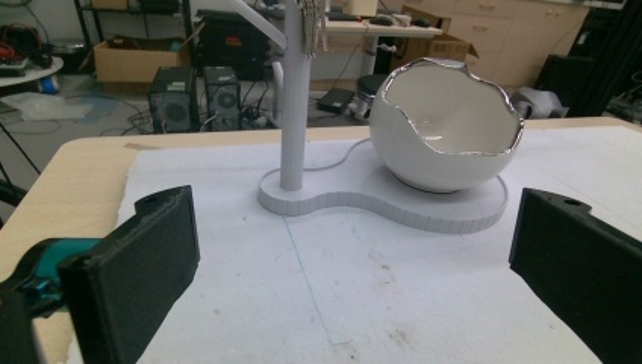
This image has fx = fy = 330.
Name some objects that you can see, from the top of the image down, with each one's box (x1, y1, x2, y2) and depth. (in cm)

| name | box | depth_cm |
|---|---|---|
| white jewelry stand | [233, 0, 507, 234] | 32.0 |
| beige drawer cabinet | [406, 0, 589, 89] | 280.4 |
| cardboard box | [391, 5, 478, 71] | 211.8 |
| black storage bin | [197, 11, 270, 80] | 259.5 |
| cardboard box | [94, 39, 189, 83] | 211.3 |
| white ceramic bowl | [369, 58, 524, 193] | 35.9 |
| blue tape roll | [39, 76, 59, 94] | 215.5 |
| clear plastic bag | [0, 93, 92, 121] | 197.0 |

